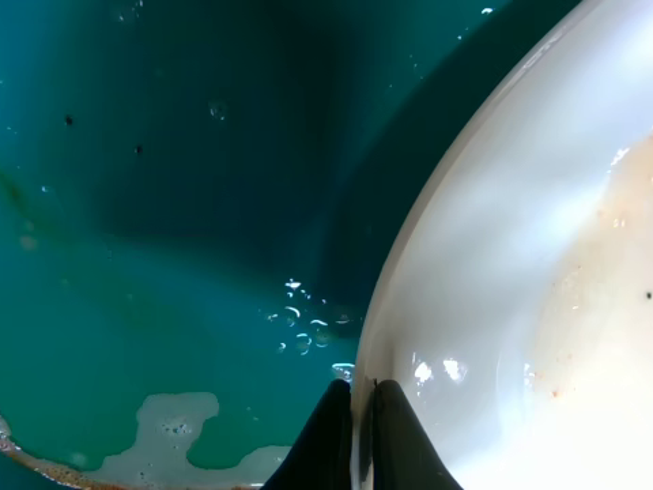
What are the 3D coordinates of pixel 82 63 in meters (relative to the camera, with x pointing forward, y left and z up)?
(0.081, 0.043, 0.032)

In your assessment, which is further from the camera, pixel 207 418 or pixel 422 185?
pixel 207 418

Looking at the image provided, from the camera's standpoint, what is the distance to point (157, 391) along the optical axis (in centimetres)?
11.7

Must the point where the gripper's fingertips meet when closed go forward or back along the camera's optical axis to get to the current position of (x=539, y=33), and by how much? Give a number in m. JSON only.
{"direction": "back", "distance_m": 0.018}

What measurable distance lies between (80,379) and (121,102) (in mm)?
72

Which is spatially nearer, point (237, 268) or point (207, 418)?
point (237, 268)

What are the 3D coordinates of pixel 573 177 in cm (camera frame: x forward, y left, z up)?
(8.5, -5.0, 1.4)

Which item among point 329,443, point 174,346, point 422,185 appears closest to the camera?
point 329,443

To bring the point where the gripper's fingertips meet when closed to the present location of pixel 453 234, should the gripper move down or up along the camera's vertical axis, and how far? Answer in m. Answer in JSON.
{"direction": "up", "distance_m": 0.036}

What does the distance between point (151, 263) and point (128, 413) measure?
1.88 inches

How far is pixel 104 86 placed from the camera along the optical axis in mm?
83

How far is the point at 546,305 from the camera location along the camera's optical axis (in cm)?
9.8

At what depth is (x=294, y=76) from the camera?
81 millimetres

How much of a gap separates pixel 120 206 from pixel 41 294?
0.102ft

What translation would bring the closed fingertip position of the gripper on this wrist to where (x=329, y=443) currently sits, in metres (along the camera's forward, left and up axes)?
(-0.029, 0.006, 0.004)

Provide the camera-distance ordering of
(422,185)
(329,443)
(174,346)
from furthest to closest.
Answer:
(174,346)
(422,185)
(329,443)

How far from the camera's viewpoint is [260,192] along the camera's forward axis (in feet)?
0.300

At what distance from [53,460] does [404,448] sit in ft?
0.371

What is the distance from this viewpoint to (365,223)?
0.310 feet

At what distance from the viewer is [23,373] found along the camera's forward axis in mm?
115

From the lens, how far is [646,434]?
11.3cm

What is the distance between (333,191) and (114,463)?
0.103m

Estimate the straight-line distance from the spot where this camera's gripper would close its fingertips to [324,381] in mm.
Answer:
21

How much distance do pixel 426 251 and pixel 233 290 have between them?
4.4 centimetres

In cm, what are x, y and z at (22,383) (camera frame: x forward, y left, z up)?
(11.6, 7.6, -3.5)

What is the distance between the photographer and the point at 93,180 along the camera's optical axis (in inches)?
3.60

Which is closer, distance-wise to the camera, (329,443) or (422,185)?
(329,443)
